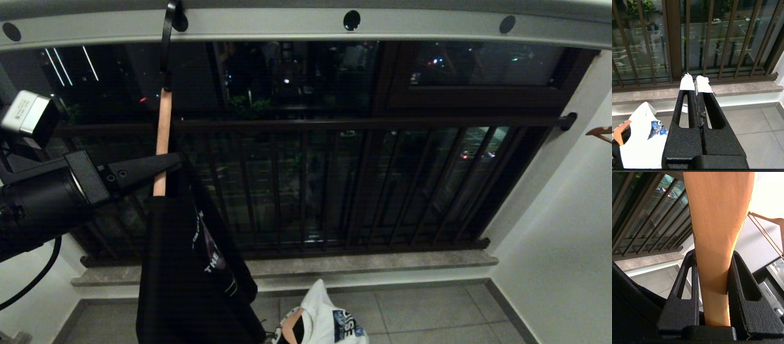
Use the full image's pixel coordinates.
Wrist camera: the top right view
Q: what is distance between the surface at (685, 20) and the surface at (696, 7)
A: The distance is about 9.8 centimetres.
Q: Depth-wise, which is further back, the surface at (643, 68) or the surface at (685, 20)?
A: the surface at (643, 68)
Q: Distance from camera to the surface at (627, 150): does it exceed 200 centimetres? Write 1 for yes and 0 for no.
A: 0
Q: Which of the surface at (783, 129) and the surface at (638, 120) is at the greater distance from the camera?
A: It would be the surface at (783, 129).
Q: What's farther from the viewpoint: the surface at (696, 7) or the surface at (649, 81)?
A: The surface at (649, 81) is further away.
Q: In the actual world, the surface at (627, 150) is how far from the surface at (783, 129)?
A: Estimated: 125.7 centimetres.
